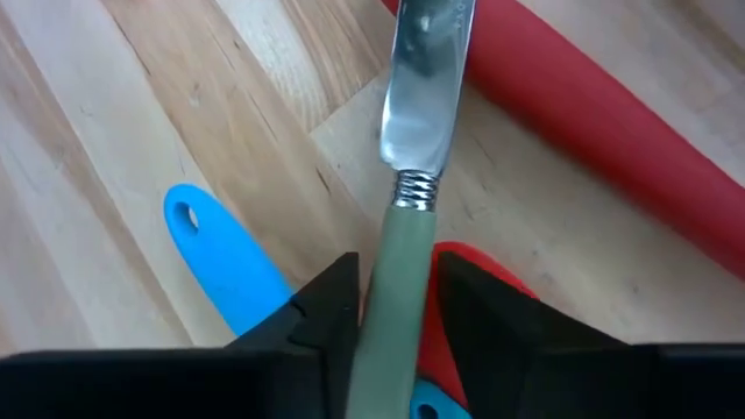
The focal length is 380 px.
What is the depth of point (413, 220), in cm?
9.5
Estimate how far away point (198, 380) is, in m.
0.033
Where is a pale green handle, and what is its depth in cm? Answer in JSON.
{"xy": [384, 370], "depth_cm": 9.1}
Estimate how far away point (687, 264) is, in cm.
9.6
